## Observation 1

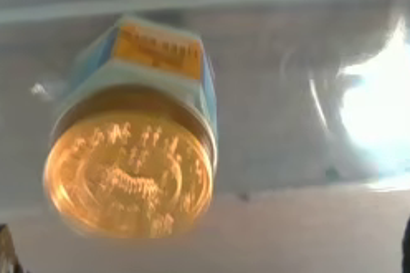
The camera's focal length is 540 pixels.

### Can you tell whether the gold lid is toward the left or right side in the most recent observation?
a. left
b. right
a

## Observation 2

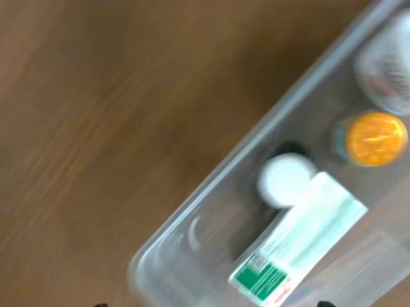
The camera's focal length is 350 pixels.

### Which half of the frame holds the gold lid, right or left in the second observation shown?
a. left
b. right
b

